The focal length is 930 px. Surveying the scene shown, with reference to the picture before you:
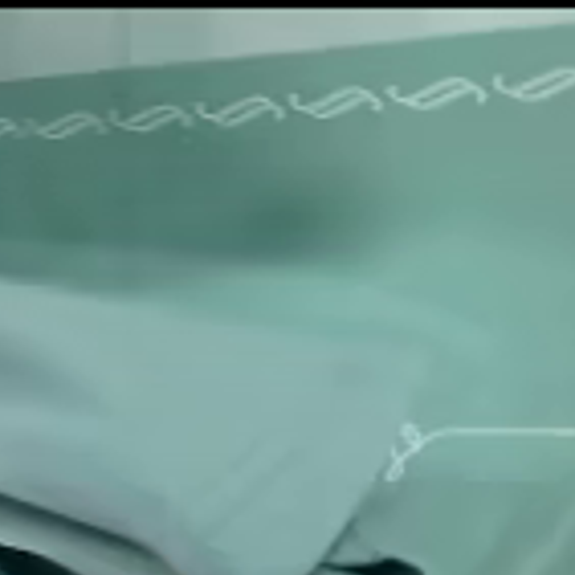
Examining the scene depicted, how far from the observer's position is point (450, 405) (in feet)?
1.156

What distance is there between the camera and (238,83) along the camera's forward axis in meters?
0.370

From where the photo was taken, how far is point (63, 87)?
0.388 m

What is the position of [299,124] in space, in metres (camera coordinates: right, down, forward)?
(0.004, -0.061, 0.363)

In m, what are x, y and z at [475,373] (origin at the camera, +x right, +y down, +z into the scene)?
(0.069, 0.032, 0.350)

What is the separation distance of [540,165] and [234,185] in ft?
0.369

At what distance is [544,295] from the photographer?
1.114ft

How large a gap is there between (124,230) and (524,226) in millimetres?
154

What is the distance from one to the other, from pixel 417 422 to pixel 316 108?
124mm

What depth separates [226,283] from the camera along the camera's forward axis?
368mm

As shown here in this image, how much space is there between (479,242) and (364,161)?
52 mm

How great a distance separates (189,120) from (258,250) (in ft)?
0.191

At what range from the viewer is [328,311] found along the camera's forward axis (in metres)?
0.359

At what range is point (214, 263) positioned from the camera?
1.214 feet

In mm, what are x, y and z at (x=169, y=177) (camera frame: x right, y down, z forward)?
(-47, -43, 376)

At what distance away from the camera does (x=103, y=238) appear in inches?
15.04

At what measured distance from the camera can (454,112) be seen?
1.144ft

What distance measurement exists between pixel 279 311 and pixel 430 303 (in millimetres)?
57
